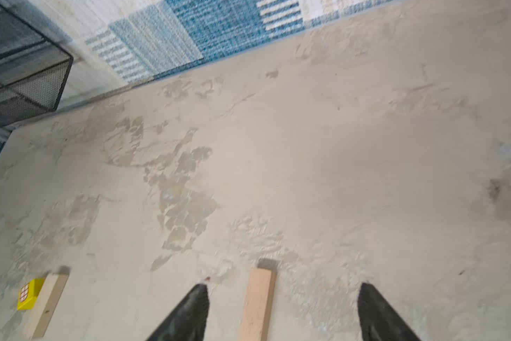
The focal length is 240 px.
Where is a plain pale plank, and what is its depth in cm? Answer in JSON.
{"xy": [253, 334], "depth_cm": 23.6}
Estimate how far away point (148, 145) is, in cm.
41.5
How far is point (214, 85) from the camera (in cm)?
42.1
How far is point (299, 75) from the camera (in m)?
0.365
